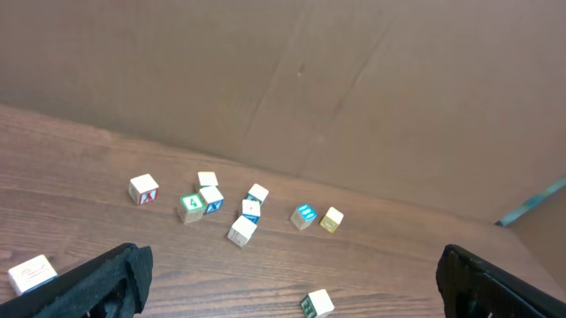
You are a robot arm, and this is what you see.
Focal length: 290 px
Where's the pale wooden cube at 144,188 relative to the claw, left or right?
Left.

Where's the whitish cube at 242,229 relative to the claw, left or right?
Left.

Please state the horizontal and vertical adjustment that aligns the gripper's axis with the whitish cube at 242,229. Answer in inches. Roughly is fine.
Left: 3 inches, down: 9 inches.

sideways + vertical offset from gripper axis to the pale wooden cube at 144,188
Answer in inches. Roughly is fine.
Left: 8 inches, down: 6 inches.

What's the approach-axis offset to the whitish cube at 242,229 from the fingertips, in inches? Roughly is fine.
11 inches.

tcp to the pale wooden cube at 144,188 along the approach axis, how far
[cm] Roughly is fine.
29 centimetres.

